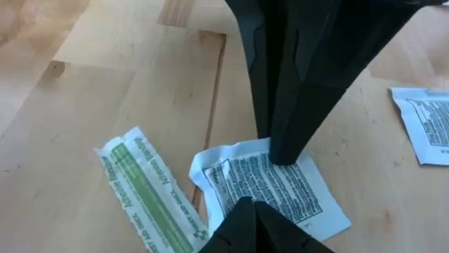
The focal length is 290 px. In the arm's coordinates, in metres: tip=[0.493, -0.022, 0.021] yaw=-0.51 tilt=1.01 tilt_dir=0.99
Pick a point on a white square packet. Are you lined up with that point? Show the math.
White square packet: at (274, 185)
Going straight down, the gripper lands at: (255, 217)
Error right in the image ≈ 0.007 m
Error up in the image ≈ 0.013 m
Image right, in the arm's axes = (cos(yaw), sin(yaw)) = (cos(-0.51), sin(-0.51)) = (0.873, -0.488)
Image up, in the arm's axes = (-sin(yaw), cos(yaw)) = (0.488, 0.873)
Move = error right * image right + error up * image up = 0.007 * (0.873, -0.488) + 0.013 * (0.488, 0.873) = (0.012, 0.008) m
New position = tip + move = (0.493, -0.022) + (0.012, 0.008) = (0.505, -0.014) m
Length of the move = sqrt(0.012^2 + 0.008^2) = 0.014 m
Lined up (within 0.02 m)? 0.014 < 0.02, so yes
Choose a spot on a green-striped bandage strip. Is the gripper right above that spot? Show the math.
Green-striped bandage strip: at (150, 206)
Going straight down, the gripper lands at: (255, 217)
Error right in the image ≈ -0.040 m
Error up in the image ≈ 0.003 m
Image right, in the arm's axes = (cos(yaw), sin(yaw)) = (cos(-0.51), sin(-0.51)) = (0.873, -0.488)
Image up, in the arm's axes = (-sin(yaw), cos(yaw)) = (0.488, 0.873)
Move = error right * image right + error up * image up = -0.040 * (0.873, -0.488) + 0.003 * (0.488, 0.873) = (-0.033, 0.022) m
New position = tip + move = (0.493, -0.022) + (-0.033, 0.022) = (0.460, 0.000) m
Length of the move = sqrt((-0.033)^2 + 0.022^2) = 0.040 m
Lined up (within 0.02 m)? 0.040 >= 0.02, so no
